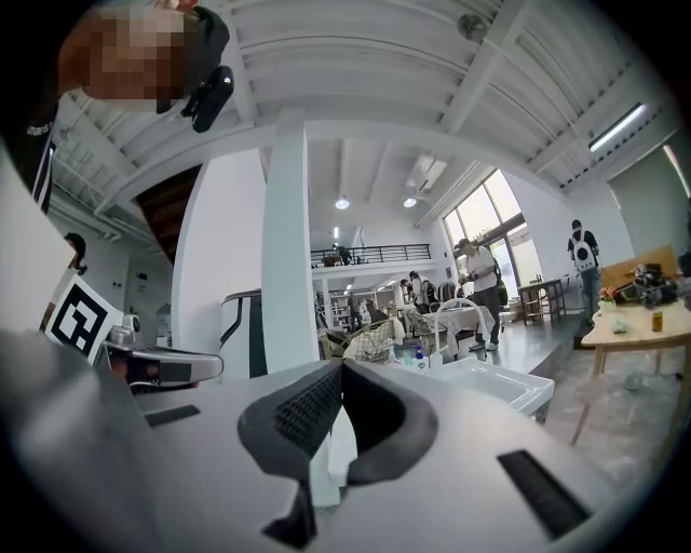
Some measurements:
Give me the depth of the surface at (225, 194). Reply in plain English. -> Around 1.38 m.
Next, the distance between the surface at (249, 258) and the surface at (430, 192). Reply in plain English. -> It comes to 6.56 m.
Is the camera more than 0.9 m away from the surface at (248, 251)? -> yep
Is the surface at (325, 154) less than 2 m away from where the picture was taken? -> nope
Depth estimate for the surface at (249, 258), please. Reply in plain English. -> That's 2.00 m.
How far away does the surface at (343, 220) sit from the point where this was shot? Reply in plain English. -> 6.58 m, roughly.
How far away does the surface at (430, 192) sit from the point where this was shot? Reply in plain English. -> Somewhere near 5.51 m.
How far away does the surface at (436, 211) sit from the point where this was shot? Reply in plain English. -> The depth is 5.68 m.
